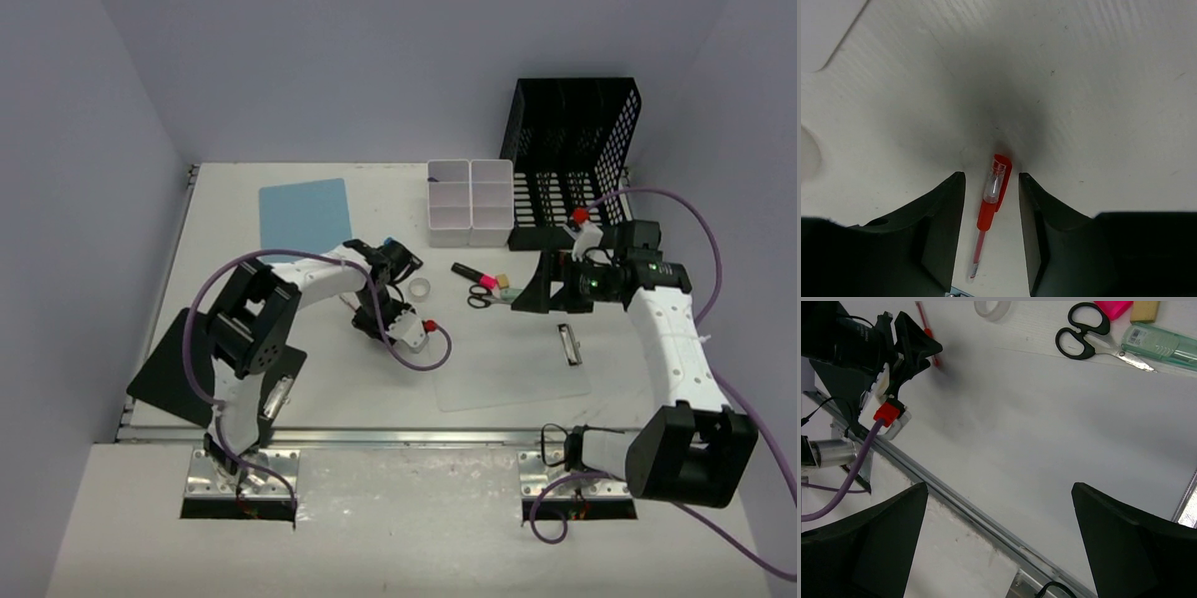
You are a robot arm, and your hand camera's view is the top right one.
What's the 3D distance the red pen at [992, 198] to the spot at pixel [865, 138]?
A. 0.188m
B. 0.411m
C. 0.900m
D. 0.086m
D. 0.086m
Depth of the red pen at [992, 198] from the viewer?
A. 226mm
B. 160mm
B. 160mm
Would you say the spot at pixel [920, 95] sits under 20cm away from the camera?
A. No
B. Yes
B. Yes
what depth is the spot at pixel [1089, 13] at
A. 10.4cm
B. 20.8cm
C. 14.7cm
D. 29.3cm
A. 10.4cm
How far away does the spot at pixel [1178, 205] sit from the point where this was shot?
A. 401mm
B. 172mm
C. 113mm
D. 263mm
B. 172mm
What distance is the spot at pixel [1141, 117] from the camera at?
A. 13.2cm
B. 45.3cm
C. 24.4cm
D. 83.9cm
A. 13.2cm
